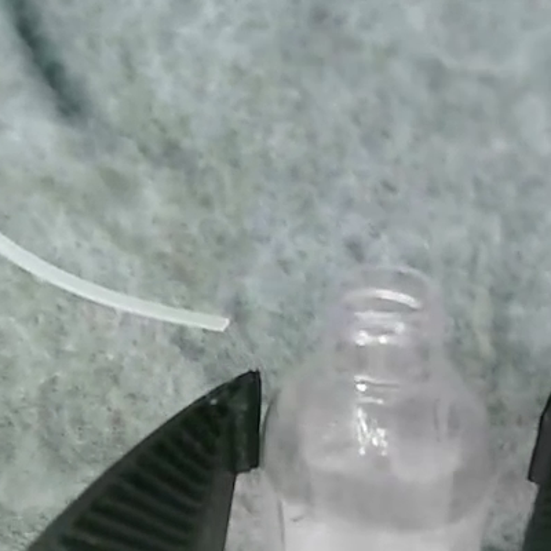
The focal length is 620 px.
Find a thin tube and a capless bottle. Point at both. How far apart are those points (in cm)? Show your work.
Thin tube: pixel (76, 283), depth ≈ 13.5 cm
Capless bottle: pixel (376, 433), depth ≈ 12.0 cm
Gap across the image ≈ 7.0 cm
Depth gap = 13.5 - 12.0 = 1.5 cm
Straight-line distance = √(gap across the image² + depth gap²) = √(7.0² + 1.5²) = 7.2 cm
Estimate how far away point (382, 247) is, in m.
0.117
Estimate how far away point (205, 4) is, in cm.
10.4
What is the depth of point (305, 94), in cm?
10.7
